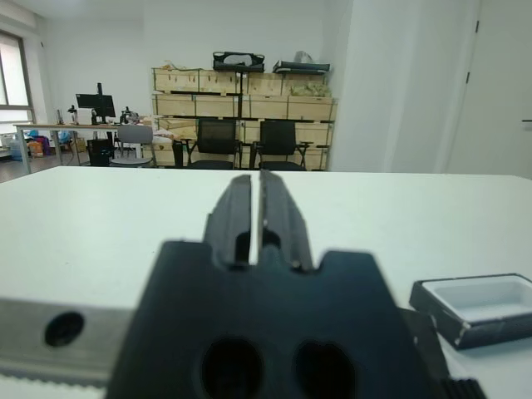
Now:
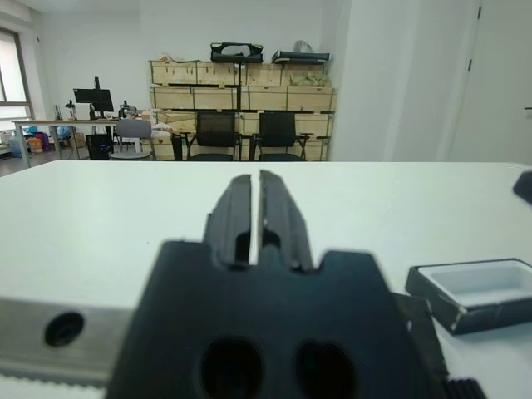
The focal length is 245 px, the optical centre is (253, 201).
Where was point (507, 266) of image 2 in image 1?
[508, 281]
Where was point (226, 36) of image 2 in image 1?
[228, 45]
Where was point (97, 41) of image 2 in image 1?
[101, 47]
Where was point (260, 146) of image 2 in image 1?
[260, 154]
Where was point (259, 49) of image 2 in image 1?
[261, 59]
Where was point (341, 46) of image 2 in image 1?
[341, 57]
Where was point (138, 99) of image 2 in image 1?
[140, 105]
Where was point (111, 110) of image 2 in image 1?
[113, 115]
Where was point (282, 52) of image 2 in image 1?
[283, 62]
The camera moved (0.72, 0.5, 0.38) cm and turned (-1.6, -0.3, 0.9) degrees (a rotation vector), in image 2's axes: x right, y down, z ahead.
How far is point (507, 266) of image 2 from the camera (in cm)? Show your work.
In image 1: (508, 281)
Lens distortion: too large to triangulate
Estimated depth ≈ 20.1 cm
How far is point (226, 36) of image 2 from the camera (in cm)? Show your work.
In image 1: (228, 45)
Lens distortion: small
With the camera's turn undone = (228, 45) rotated by (1.6, 0.3, -0.9) degrees = (226, 36)
Disparity in x = 226 − 226 = 0 px, too small to triangulate
Estimated depth ≈ 327.5 cm
